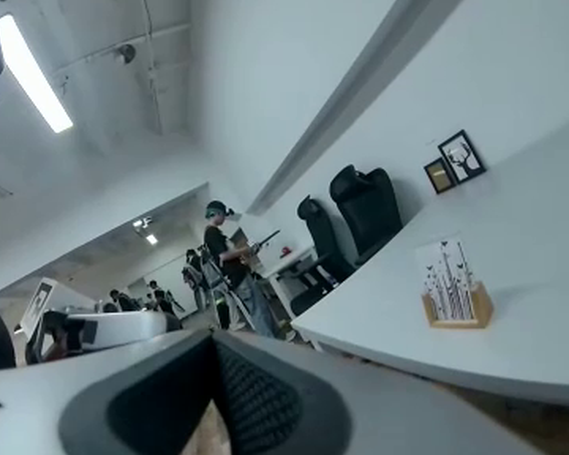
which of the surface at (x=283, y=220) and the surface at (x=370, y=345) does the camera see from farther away The surface at (x=283, y=220).
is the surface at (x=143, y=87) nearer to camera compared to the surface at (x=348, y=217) No.
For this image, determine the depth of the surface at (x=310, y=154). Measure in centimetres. 170 centimeters.
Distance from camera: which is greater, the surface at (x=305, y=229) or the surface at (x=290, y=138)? The surface at (x=305, y=229).
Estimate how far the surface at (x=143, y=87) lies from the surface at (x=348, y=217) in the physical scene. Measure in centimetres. 237 centimeters.
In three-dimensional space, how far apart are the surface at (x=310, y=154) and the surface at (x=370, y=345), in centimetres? 146 centimeters.
